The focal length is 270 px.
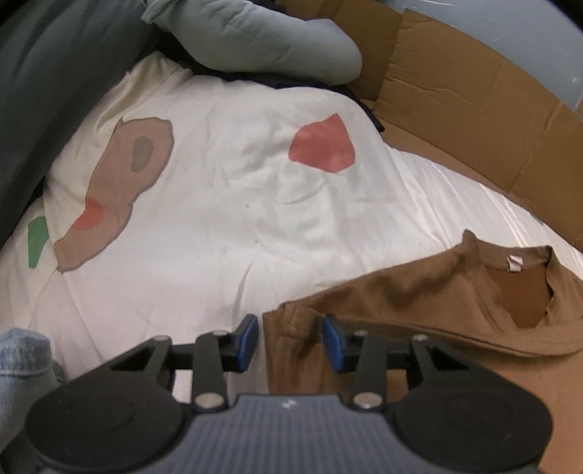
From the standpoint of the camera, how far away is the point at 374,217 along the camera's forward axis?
0.717ft

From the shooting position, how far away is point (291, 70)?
0.233 metres

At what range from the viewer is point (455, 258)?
18.8 cm

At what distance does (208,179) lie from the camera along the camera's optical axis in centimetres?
18.8

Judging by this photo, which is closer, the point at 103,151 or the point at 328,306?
the point at 328,306

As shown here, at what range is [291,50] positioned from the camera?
0.211 meters

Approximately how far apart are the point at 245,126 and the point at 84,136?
0.158m

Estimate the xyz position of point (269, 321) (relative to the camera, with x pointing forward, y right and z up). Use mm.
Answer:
(142, -10, -37)

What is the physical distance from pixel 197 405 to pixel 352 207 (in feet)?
0.629

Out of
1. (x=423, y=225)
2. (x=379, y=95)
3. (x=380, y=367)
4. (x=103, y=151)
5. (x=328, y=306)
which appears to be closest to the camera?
(x=380, y=367)

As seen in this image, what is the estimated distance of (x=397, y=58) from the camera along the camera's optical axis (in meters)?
0.325

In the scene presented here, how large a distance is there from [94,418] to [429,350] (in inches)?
4.13

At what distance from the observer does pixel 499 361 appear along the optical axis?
147 millimetres

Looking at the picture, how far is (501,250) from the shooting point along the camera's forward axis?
21.3cm

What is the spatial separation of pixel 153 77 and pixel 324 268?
26.7 centimetres

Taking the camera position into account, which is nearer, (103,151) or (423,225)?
(103,151)

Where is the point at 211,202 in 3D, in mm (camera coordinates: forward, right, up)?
(185, -54, 37)

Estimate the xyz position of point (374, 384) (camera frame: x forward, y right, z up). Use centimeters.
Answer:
(6.4, 2.4, -3.5)

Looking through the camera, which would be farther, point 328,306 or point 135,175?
point 135,175

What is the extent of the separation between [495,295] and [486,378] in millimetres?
175

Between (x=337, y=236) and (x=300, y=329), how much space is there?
82mm

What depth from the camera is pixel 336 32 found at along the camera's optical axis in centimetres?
25.6

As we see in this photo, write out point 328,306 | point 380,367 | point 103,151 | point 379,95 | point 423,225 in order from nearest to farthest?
point 380,367 < point 328,306 < point 103,151 < point 423,225 < point 379,95
